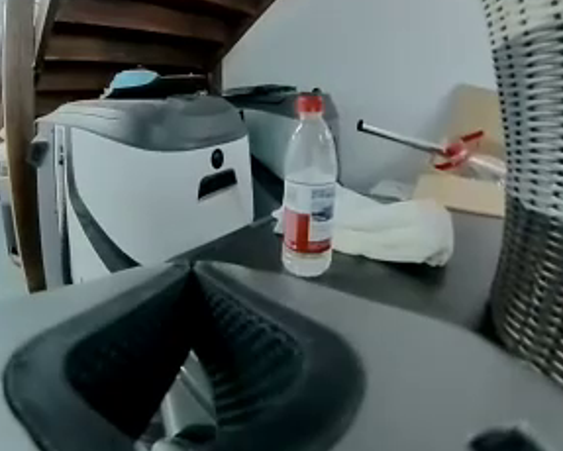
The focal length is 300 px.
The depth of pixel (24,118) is 39.7 in.
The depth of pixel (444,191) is 29.2 in.
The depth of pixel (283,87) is 52.5 in.
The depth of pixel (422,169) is 59.0 in.
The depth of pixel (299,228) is 15.1 in.
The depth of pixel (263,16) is 60.3 in.
